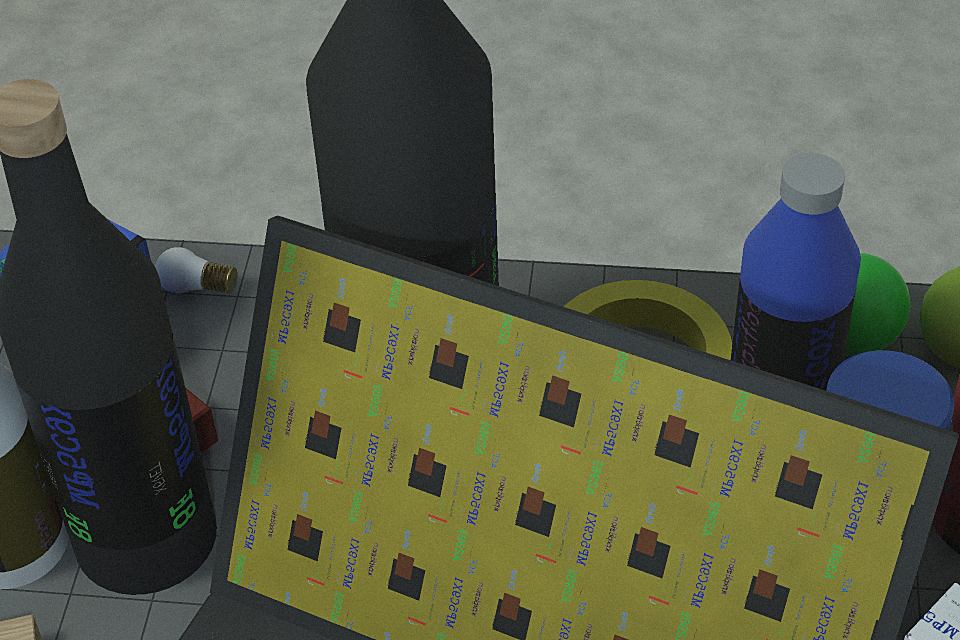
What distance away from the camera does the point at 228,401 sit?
1007mm

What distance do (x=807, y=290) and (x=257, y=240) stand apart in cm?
155.7

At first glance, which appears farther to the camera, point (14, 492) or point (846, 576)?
point (14, 492)

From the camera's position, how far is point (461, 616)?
85.0 cm

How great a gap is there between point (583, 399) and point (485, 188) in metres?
0.128

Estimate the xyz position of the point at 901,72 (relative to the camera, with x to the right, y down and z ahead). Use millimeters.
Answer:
(609, -358, 2554)

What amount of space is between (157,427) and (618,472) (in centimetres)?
22.1

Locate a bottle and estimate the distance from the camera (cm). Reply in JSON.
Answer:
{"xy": [798, 278], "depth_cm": 87.2}

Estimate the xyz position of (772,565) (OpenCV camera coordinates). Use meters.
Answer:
(0.129, 0.108, 0.781)

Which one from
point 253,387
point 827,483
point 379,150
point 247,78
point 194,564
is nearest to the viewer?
point 827,483

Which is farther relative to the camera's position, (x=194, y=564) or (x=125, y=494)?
(x=194, y=564)

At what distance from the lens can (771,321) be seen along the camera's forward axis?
0.895 meters

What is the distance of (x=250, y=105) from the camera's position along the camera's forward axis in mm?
2548

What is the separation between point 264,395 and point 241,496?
0.057 meters

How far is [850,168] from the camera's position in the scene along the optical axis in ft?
7.937

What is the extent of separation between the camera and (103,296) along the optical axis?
2.553 ft

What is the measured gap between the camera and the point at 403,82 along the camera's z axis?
79.7 cm

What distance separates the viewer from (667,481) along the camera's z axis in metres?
0.790
